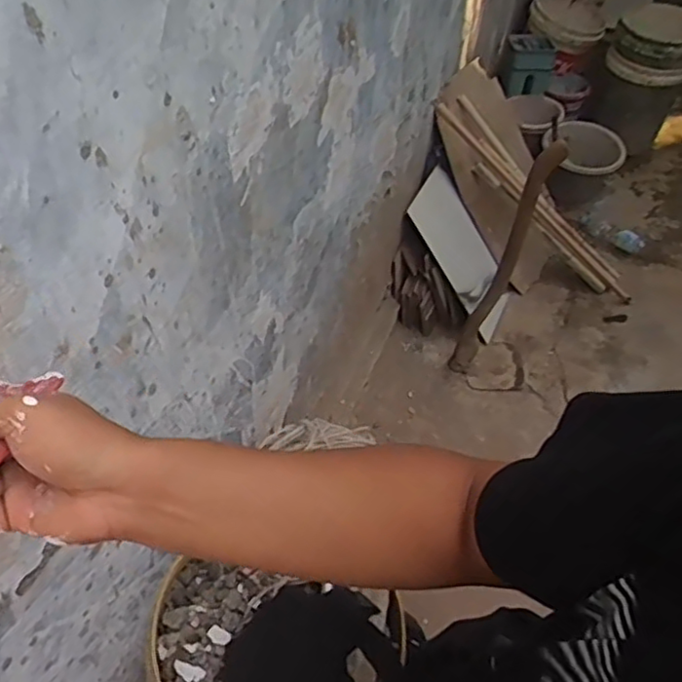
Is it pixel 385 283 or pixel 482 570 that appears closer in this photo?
pixel 482 570

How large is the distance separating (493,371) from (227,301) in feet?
4.317

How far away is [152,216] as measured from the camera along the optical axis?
2.125 ft

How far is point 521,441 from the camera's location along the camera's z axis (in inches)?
74.45

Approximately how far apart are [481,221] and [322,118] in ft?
3.976

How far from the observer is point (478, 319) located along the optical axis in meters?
1.970

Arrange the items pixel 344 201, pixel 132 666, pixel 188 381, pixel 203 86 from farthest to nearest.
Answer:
pixel 344 201 → pixel 132 666 → pixel 188 381 → pixel 203 86

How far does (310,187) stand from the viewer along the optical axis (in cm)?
106.9

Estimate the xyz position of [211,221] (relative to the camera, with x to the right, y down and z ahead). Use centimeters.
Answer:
(-15.8, -14.6, 77.4)

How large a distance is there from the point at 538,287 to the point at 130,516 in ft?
6.976

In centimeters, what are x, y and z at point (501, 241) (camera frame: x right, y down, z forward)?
(54.9, -34.2, 217.1)

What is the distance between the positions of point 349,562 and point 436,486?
7.2 centimetres

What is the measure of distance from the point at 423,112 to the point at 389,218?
303mm

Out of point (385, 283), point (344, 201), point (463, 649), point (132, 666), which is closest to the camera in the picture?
point (463, 649)

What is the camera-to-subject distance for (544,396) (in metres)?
1.973

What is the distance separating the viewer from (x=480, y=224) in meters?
2.148

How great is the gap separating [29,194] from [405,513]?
36.7 centimetres

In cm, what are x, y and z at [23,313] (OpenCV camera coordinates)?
(-25.8, -2.3, 51.6)

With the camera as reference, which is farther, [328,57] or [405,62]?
[405,62]

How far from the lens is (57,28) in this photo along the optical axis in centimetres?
46.3

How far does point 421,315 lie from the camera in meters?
2.040

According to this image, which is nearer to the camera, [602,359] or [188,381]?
[188,381]

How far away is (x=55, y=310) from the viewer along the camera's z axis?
0.550 meters
